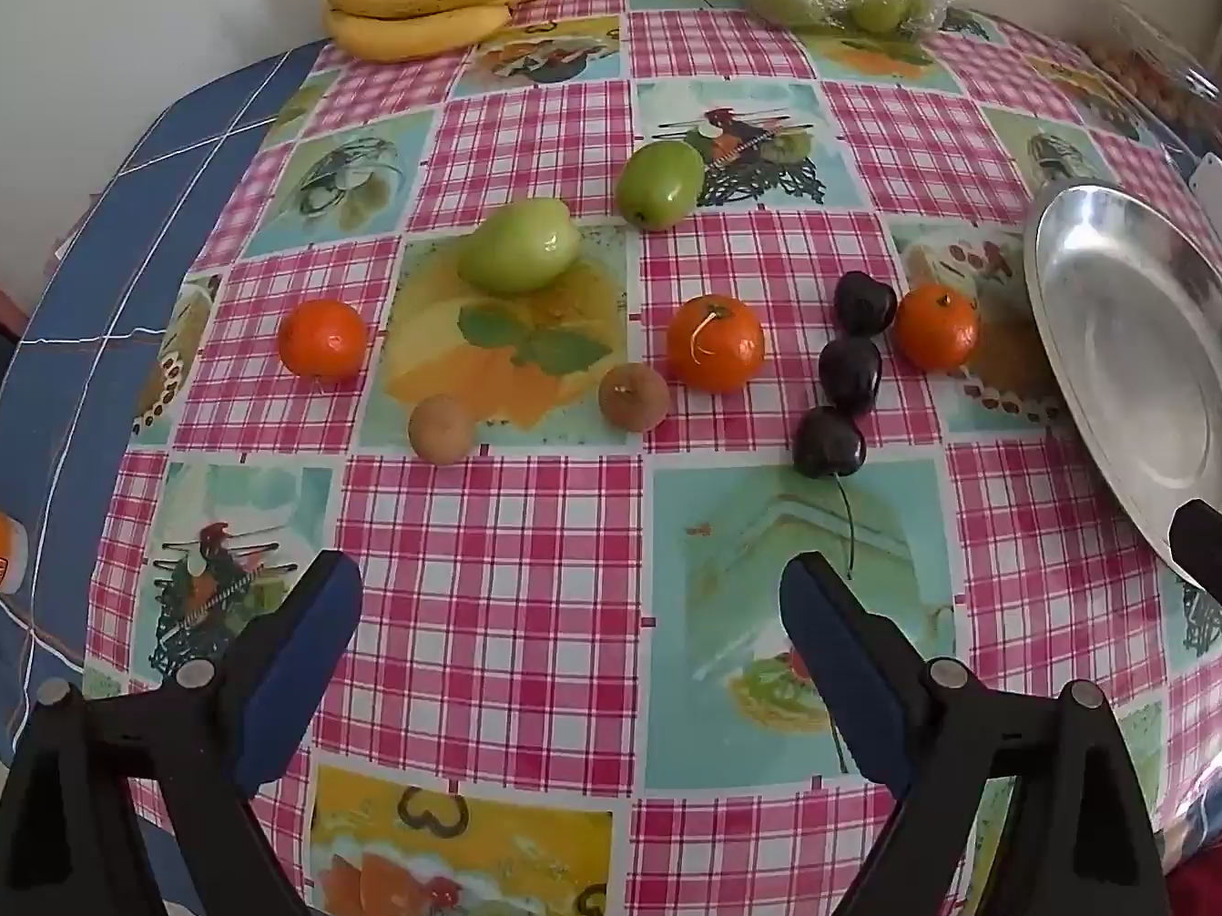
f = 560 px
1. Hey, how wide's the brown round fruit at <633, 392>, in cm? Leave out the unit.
2.5
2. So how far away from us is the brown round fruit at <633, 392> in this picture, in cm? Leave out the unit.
19.4
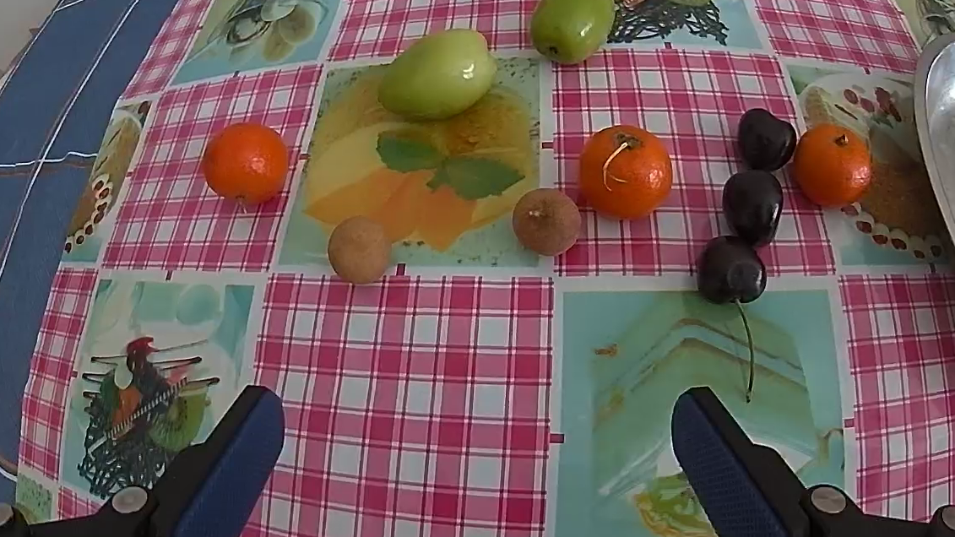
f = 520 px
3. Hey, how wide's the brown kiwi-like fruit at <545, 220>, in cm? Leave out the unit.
2.5
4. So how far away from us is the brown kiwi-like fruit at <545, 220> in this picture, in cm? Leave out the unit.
18.6
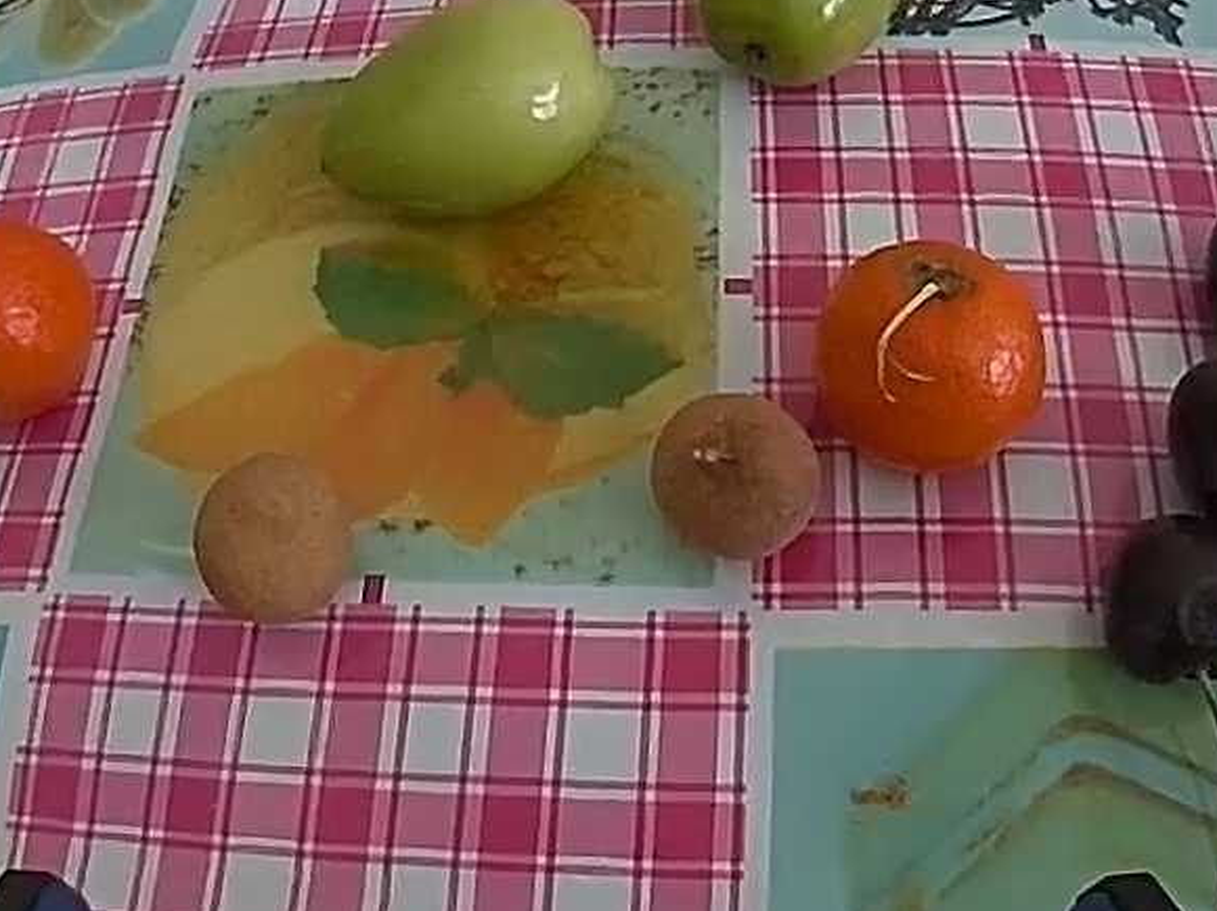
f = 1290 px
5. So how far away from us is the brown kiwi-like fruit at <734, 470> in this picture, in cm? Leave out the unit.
18.8
